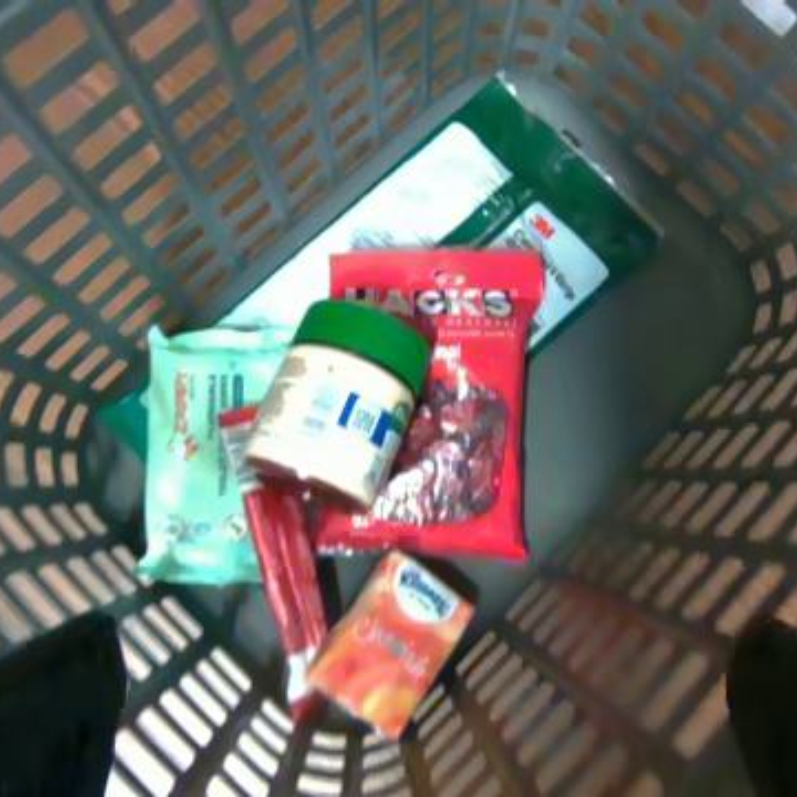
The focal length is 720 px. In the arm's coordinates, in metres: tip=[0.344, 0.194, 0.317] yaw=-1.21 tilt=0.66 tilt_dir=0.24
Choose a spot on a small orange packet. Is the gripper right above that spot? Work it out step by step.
Small orange packet: pixel (388, 643)
Going straight down, the gripper lands at: (370, 573)
Gap right in the image: about 0.009 m
Gap up in the image: about -0.032 m
Image right, in the arm's axes = (cos(yaw), sin(yaw)) = (cos(-1.21), sin(-1.21)) = (0.353, -0.936)
Image up, in the arm's axes = (-sin(yaw), cos(yaw)) = (0.936, 0.353)
Move = gap right * image right + gap up * image up = 0.009 * (0.353, -0.936) + (-0.032) * (0.936, 0.353) = (-0.027, -0.020) m
Goal = tip + move = (0.344, 0.194) + (-0.027, -0.020) = (0.317, 0.174) m
Distance to move = sqrt((-0.027)^2 + (-0.020)^2) = 0.034 m
Lined up (within 0.02 m)? 0.034 >= 0.02, so no
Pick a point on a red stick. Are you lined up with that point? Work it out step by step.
Red stick: pixel (280, 563)
Going straight down, the gripper lands at: (370, 573)
Gap right in the image: about -0.044 m
Gap up in the image: about 0.004 m
Image right, in the arm's axes = (cos(yaw), sin(yaw)) = (cos(-1.21), sin(-1.21)) = (0.353, -0.936)
Image up, in the arm's axes = (-sin(yaw), cos(yaw)) = (0.936, 0.353)
Move = gap right * image right + gap up * image up = -0.044 * (0.353, -0.936) + 0.004 * (0.936, 0.353) = (-0.012, 0.043) m
Goal = tip + move = (0.344, 0.194) + (-0.012, 0.043) = (0.332, 0.237) m
Distance to move = sqrt((-0.012)^2 + 0.043^2) = 0.045 m
Lined up (within 0.02 m)? 0.045 >= 0.02, so no
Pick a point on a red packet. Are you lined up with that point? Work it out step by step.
Red packet: pixel (450, 364)
Going straight down, the gripper lands at: (370, 573)
Gap right in the image: about 0.039 m
Gap up in the image: about 0.105 m
Image right, in the arm's axes = (cos(yaw), sin(yaw)) = (cos(-1.21), sin(-1.21)) = (0.353, -0.936)
Image up, in the arm's axes = (-sin(yaw), cos(yaw)) = (0.936, 0.353)
Move = gap right * image right + gap up * image up = 0.039 * (0.353, -0.936) + 0.105 * (0.936, 0.353) = (0.112, 0.001) m
Goal = tip + move = (0.344, 0.194) + (0.112, 0.001) = (0.456, 0.195) m
Distance to move = sqrt(0.112^2 + 0.001^2) = 0.112 m
Lined up (within 0.02 m)? 0.112 >= 0.02, so no
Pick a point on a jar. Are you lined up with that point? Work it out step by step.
Jar: pixel (335, 397)
Going straight down, the gripper lands at: (370, 573)
Gap right in the image: about -0.018 m
Gap up in the image: about 0.076 m
Image right, in the arm's axes = (cos(yaw), sin(yaw)) = (cos(-1.21), sin(-1.21)) = (0.353, -0.936)
Image up, in the arm's axes = (-sin(yaw), cos(yaw)) = (0.936, 0.353)
Move = gap right * image right + gap up * image up = -0.018 * (0.353, -0.936) + 0.076 * (0.936, 0.353) = (0.065, 0.044) m
Goal = tip + move = (0.344, 0.194) + (0.065, 0.044) = (0.409, 0.238) m
Distance to move = sqrt(0.065^2 + 0.044^2) = 0.078 m
Lined up (within 0.02 m)? 0.078 >= 0.02, so no
